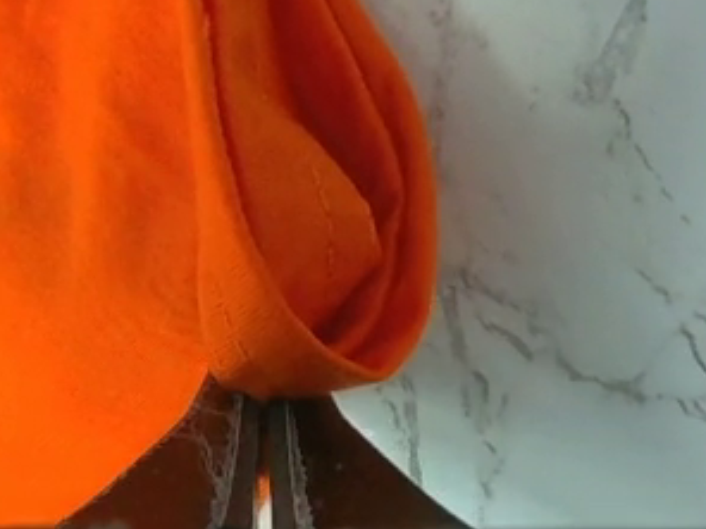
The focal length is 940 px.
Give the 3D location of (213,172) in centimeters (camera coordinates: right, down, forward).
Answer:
(-1.9, -1.3, 12.8)

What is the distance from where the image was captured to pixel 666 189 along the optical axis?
0.123 metres

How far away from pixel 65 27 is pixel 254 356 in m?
0.072

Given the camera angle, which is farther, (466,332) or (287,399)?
(466,332)

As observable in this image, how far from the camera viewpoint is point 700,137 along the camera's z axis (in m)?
0.120

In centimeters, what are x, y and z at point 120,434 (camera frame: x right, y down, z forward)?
(-4.3, 3.1, 16.9)

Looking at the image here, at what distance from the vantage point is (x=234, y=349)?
0.412 ft

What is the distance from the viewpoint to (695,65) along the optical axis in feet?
0.387

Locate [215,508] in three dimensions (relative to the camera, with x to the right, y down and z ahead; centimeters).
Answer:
(-1.2, 2.2, 8.2)

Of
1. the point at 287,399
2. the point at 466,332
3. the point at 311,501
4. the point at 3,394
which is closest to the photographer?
the point at 311,501

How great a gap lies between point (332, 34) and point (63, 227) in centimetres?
6.3

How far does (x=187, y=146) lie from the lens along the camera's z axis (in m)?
0.148

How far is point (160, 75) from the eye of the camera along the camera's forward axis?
0.147 m

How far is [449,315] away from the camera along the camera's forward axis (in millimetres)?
142

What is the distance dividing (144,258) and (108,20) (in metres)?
0.040

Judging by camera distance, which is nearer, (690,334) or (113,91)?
(690,334)

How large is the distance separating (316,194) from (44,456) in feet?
0.290

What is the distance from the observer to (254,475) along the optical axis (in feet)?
0.307

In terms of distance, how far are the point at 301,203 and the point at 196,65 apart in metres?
0.026

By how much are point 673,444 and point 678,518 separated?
0.43 inches

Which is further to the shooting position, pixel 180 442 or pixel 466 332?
pixel 466 332

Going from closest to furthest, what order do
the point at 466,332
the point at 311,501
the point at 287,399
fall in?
the point at 311,501, the point at 287,399, the point at 466,332

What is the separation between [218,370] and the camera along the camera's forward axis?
0.126 meters
